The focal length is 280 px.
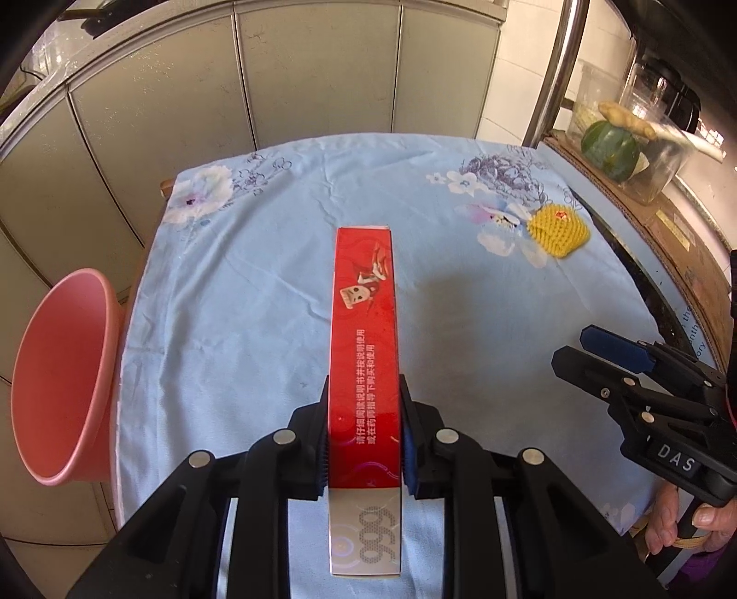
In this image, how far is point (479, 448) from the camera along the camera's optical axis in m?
0.07

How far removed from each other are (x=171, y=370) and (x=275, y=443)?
0.13 m

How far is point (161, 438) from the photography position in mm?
129

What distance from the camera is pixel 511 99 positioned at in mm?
637

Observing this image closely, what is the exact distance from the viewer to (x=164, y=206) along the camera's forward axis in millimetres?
236

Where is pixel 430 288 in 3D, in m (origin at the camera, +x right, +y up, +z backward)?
(0.046, 0.018, -0.201)

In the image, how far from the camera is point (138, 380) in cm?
14.7

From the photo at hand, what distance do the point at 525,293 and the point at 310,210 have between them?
19.5 centimetres

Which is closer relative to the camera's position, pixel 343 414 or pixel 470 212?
pixel 343 414

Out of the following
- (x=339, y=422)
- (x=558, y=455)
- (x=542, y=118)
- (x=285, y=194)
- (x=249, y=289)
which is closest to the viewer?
(x=339, y=422)

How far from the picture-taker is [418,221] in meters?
0.24

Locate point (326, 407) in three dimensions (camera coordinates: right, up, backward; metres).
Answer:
(-0.014, -0.033, -0.094)

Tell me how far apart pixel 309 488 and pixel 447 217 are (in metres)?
0.24

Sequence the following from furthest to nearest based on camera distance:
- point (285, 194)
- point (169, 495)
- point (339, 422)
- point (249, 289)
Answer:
1. point (285, 194)
2. point (249, 289)
3. point (339, 422)
4. point (169, 495)

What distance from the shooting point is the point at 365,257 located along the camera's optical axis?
0.11 meters

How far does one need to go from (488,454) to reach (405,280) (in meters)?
0.15

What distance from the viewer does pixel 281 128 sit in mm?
575

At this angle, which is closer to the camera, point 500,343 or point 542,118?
point 500,343

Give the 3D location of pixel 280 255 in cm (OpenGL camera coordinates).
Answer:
(-6.7, 4.5, -21.0)

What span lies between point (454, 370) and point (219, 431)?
0.15 metres

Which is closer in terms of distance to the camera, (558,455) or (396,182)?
(558,455)

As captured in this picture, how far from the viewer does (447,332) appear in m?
0.18

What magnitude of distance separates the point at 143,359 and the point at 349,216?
7.94 inches
